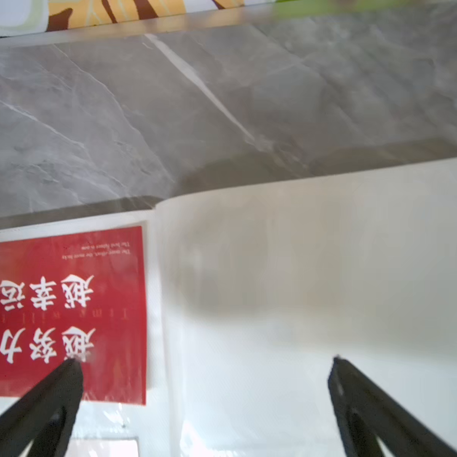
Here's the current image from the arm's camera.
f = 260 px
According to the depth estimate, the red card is 168 millimeters from the camera.
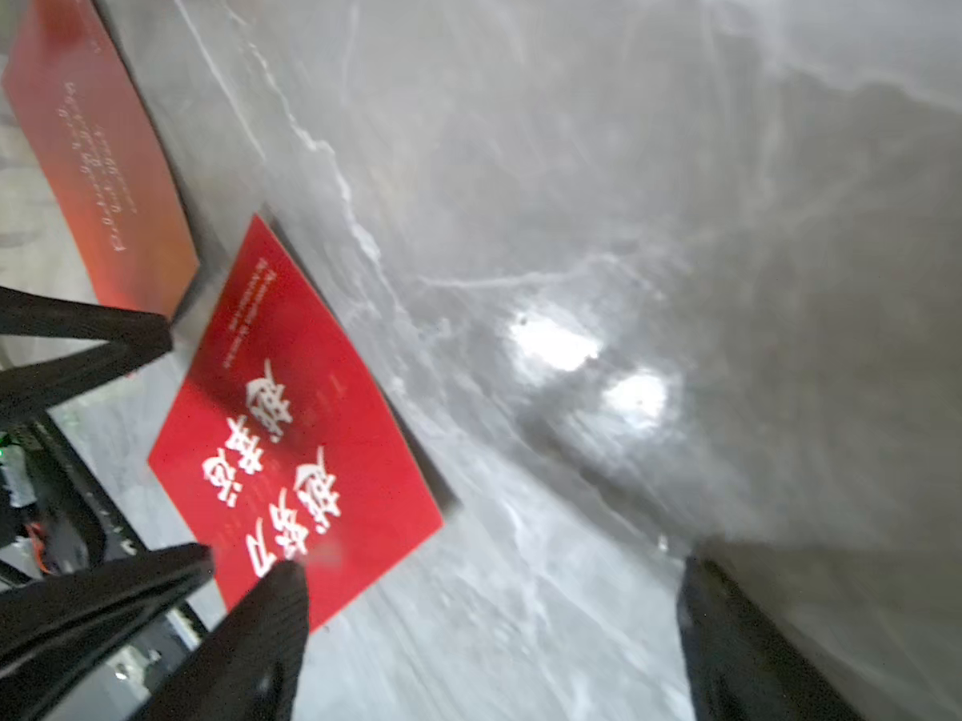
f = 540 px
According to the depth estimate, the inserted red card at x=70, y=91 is 211 millimeters from the camera.
